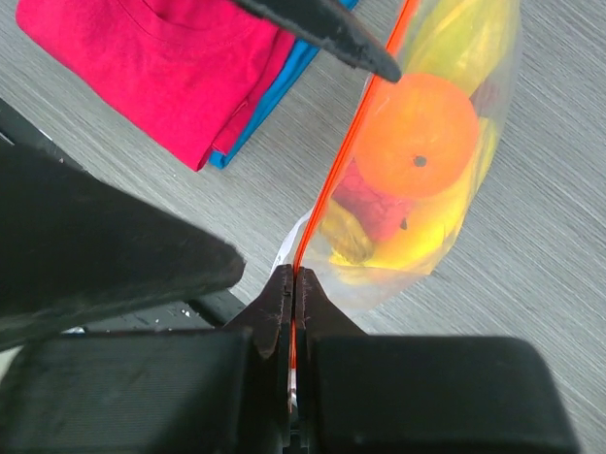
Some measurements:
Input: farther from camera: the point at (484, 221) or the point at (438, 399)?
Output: the point at (484, 221)
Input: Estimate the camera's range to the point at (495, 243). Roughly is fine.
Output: 36 cm
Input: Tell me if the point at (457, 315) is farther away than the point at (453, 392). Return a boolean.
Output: true
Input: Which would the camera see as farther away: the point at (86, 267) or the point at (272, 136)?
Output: the point at (272, 136)
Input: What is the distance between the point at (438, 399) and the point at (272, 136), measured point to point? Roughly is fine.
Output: 36 cm
